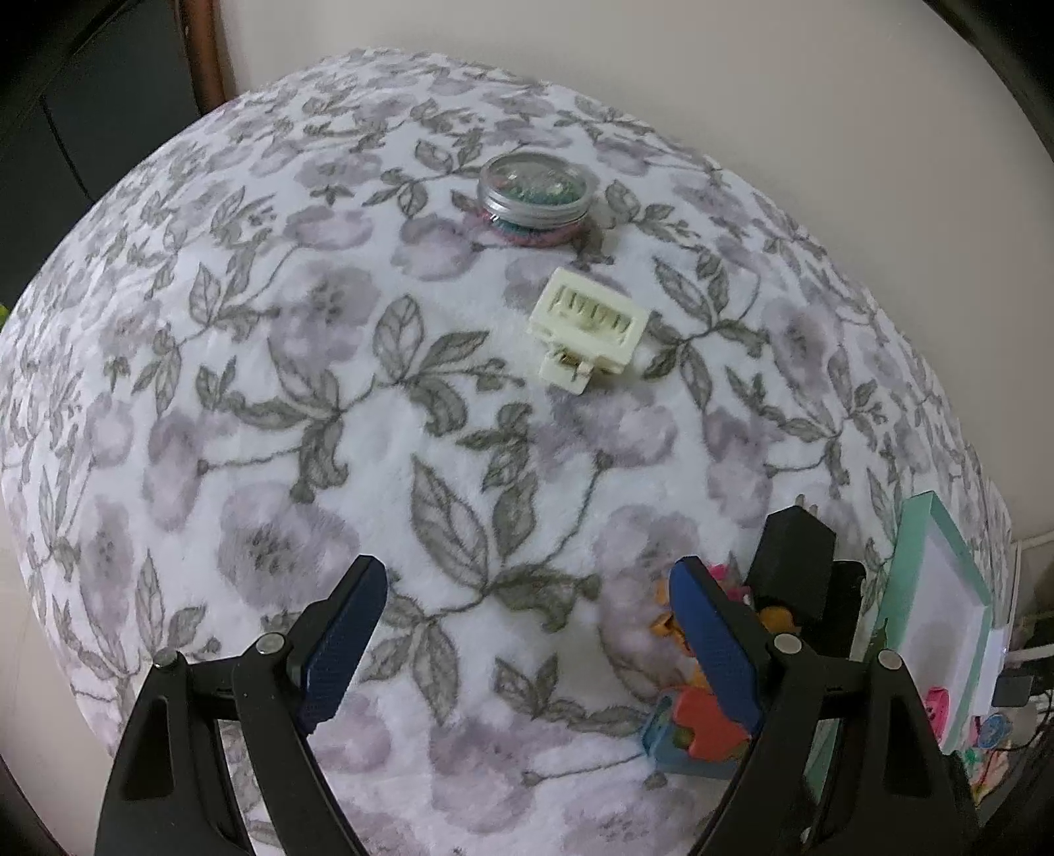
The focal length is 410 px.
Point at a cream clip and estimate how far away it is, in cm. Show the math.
Location: (587, 330)
Edge pixels: (531, 312), (631, 360)
Span in the image = sqrt((631 - 531)**2 + (360 - 312)**2) = 111 px
Actual span ~ 5.0 cm
Distance from the camera = focal length * actual span / span in the image = 410 * 5.0 / 111 = 18.5 cm
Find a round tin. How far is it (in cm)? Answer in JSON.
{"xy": [535, 191], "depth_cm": 19.7}
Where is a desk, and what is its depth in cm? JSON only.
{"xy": [264, 396], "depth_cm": 16.8}
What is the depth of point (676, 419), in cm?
19.5
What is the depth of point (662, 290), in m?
0.22
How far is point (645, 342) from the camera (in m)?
0.21
